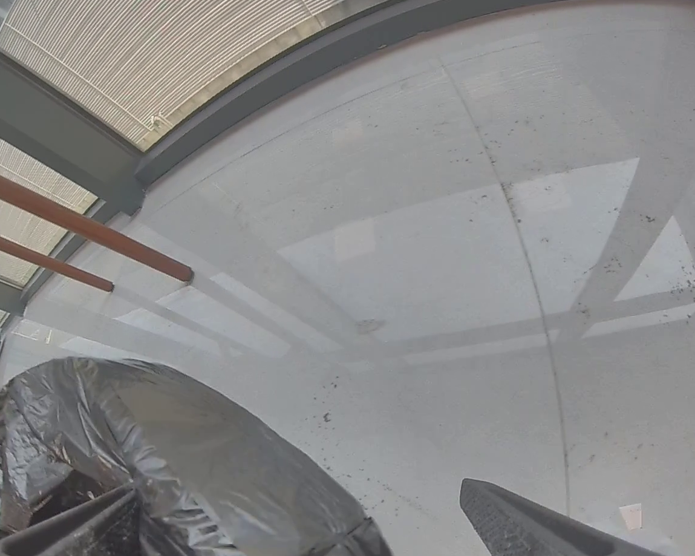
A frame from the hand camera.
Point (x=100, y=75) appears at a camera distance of 20.1 inches.
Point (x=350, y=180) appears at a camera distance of 16.3 inches.
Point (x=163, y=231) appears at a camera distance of 23.4 inches.
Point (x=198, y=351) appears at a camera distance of 15.7 inches.
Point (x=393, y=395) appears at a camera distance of 10.9 inches.
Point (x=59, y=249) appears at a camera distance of 37.3 inches.
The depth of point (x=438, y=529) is 8.0 inches.
